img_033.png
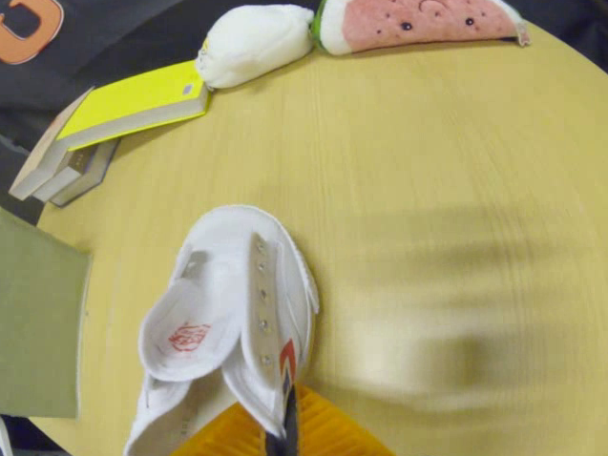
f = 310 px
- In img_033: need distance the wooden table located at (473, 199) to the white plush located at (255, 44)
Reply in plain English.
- Between the wooden table located at (473, 199) and the white plush located at (255, 44), the distance is 347mm.
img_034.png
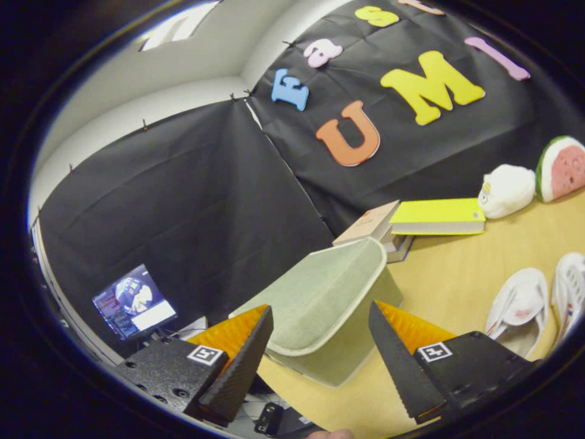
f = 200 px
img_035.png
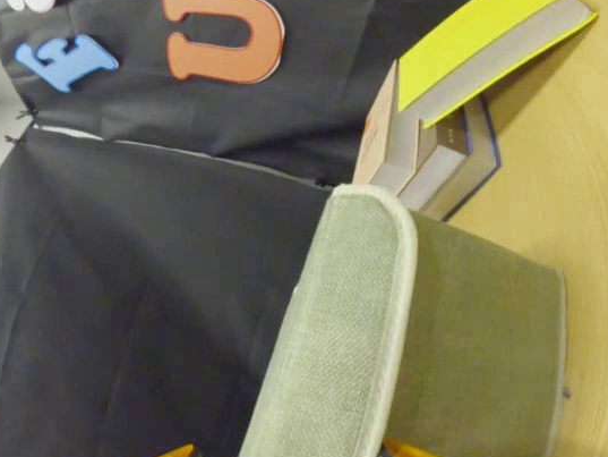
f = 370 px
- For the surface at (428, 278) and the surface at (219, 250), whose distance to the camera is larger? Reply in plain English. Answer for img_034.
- Between the surface at (428, 278) and the surface at (219, 250), the object deeper in the scene is the surface at (219, 250).
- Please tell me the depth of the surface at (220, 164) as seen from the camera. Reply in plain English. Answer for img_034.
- In camera coordinates, the surface at (220, 164) has a depth of 1017mm.
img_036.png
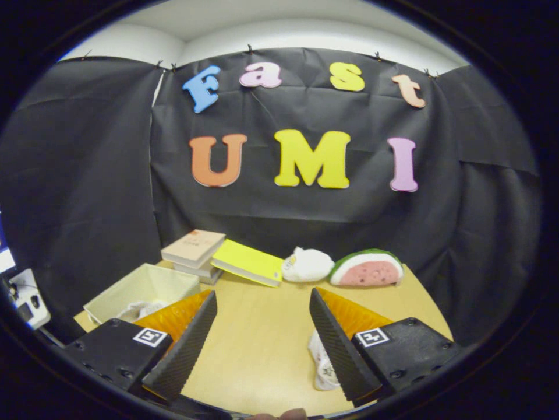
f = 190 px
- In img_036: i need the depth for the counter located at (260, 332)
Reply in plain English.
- The camera's distance to the counter located at (260, 332) comes out to 389mm.
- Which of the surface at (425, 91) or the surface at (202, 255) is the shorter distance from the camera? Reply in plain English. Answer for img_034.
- In the depth comparison of the surface at (425, 91) and the surface at (202, 255), the closer one is the surface at (425, 91).
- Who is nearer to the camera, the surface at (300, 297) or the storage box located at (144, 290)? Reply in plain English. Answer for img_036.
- Of the two, the surface at (300, 297) and the storage box located at (144, 290), the one nearest the camera is the storage box located at (144, 290).
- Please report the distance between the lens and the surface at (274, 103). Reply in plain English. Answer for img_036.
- The surface at (274, 103) has a depth from the camera of 779mm.
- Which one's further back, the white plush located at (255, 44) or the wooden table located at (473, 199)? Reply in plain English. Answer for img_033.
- As for the white plush located at (255, 44) and the wooden table located at (473, 199), the farther away is the white plush.
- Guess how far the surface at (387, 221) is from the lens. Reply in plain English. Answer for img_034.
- The surface at (387, 221) has a depth from the camera of 539mm.
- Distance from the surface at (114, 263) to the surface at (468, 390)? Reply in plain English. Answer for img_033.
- From the surface at (468, 390) to the surface at (114, 263) it is 396mm.
